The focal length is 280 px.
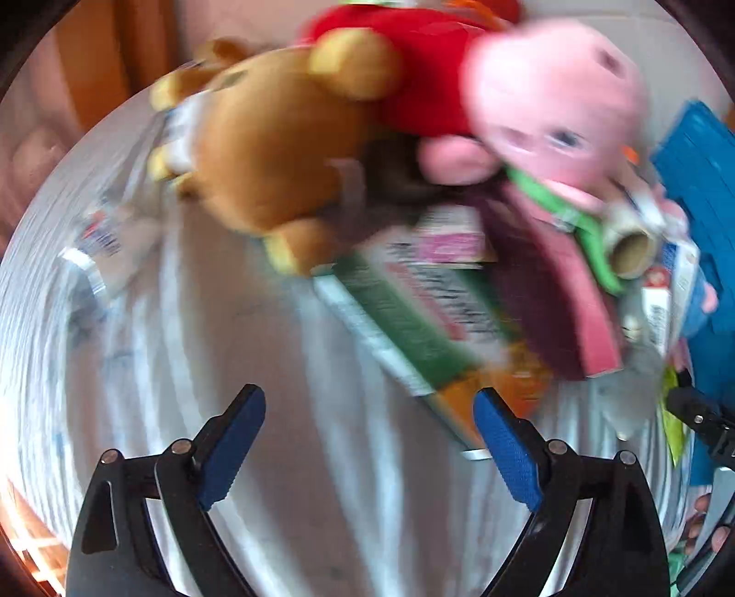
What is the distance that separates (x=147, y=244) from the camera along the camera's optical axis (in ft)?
0.52

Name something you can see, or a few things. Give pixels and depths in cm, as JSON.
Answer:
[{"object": "green-and-orange box", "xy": [414, 340], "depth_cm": 14.8}, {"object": "brown bear", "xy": [276, 152], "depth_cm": 11.3}]

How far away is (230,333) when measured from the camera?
0.493 ft

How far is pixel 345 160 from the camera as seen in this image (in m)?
0.14

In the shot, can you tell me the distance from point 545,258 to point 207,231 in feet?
0.75

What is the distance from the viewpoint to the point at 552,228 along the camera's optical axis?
140 millimetres

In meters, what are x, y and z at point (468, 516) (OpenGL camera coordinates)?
(0.061, -0.122, -0.125)

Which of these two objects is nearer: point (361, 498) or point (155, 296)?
point (361, 498)

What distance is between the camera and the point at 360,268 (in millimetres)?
160

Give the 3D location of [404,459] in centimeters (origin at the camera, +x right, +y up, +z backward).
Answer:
(2.1, -8.0, -13.5)

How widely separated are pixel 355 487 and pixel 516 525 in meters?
0.11

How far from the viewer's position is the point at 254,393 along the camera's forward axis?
10.2 cm

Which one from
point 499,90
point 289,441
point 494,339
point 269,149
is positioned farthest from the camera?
point 494,339

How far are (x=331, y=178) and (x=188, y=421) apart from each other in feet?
0.51

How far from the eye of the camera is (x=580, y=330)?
0.14 m

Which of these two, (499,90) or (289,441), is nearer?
(499,90)

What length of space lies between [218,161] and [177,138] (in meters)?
0.04

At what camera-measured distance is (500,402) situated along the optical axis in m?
0.09
